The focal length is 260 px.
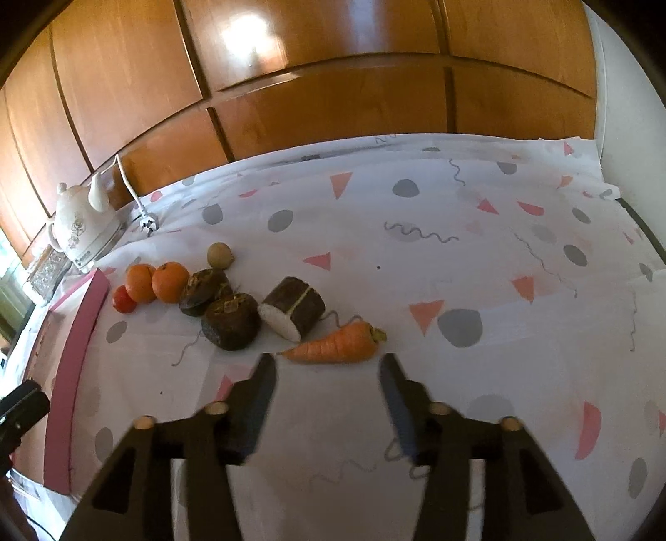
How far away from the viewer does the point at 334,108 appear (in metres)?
0.322

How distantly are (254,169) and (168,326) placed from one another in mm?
299

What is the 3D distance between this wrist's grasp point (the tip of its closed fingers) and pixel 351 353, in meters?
0.013

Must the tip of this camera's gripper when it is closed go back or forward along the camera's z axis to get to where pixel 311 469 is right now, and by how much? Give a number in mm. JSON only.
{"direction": "back", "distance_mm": 26}

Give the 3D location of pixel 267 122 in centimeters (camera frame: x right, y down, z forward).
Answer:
(-9.8, -27.0, 34.2)

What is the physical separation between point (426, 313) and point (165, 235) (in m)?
0.310

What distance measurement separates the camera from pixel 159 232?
11.79 inches

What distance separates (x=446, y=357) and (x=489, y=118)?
411 millimetres

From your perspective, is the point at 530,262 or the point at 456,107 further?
the point at 456,107

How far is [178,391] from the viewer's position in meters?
0.145

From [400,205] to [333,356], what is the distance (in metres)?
0.171

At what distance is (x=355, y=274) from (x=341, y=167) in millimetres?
200

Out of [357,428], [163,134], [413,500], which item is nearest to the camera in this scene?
[413,500]

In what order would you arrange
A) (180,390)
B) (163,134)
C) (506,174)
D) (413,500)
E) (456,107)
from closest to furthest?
1. (413,500)
2. (180,390)
3. (506,174)
4. (456,107)
5. (163,134)

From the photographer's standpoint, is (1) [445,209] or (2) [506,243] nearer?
(2) [506,243]

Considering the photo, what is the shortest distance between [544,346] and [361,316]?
0.414 ft

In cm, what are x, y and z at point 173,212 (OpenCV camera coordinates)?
(-26.1, -13.0, 36.3)

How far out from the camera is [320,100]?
31.3 cm

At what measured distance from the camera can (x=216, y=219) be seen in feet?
0.928

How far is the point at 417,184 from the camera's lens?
0.249 m

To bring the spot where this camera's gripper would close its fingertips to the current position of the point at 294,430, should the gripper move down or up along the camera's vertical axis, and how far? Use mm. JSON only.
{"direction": "down", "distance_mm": 38}

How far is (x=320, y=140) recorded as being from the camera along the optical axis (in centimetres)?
36.3

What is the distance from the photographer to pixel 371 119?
1.086 feet

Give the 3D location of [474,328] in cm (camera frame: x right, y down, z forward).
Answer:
(9.1, 2.4, 13.8)

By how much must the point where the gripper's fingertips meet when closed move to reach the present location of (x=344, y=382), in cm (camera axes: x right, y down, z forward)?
(0.8, 1.5, 0.6)

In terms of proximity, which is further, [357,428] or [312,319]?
[312,319]

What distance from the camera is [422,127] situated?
32.9 cm
